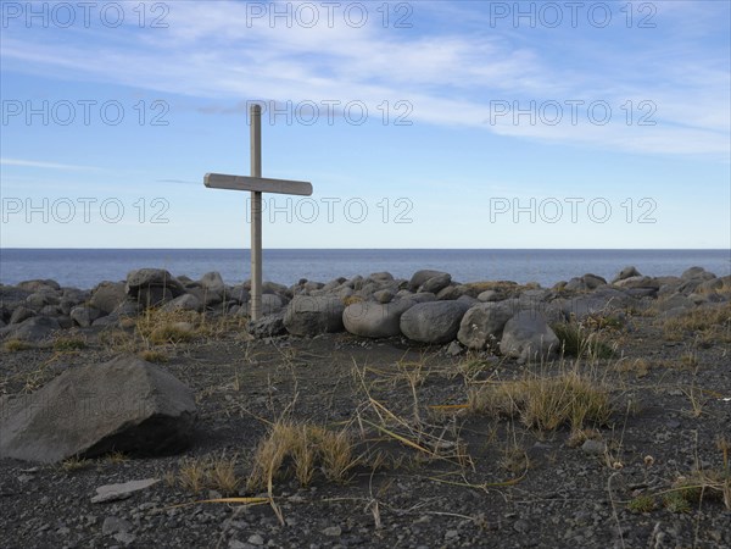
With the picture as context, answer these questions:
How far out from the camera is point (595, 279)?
69.9ft

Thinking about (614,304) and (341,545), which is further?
(614,304)

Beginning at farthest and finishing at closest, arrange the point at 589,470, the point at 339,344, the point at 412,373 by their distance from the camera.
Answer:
the point at 339,344, the point at 412,373, the point at 589,470

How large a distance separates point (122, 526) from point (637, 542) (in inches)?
95.0

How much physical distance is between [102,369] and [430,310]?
411 centimetres

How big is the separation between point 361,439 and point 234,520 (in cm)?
127

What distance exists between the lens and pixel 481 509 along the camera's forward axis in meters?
4.08

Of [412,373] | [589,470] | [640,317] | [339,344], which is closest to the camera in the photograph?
[589,470]

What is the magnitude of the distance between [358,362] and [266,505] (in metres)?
4.05

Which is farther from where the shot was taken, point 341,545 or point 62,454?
point 62,454

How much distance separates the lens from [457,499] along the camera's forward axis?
4188 millimetres

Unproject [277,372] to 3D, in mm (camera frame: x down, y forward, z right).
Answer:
(925, 7684, -833)

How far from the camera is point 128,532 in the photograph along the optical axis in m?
3.88

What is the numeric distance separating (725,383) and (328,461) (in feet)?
12.6

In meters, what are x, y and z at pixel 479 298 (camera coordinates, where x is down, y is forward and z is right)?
(0.41, 14.21, 1.99)

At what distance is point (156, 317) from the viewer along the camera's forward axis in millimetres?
11039

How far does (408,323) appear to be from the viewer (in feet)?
29.1

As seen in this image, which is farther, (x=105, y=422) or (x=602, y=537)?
(x=105, y=422)

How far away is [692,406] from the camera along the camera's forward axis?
5.77m

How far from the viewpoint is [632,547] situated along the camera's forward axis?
3625 mm

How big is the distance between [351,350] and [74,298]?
403 inches

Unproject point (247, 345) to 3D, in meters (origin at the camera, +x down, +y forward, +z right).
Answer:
(0.80, 9.15, -1.32)

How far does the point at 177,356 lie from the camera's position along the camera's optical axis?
28.1 feet
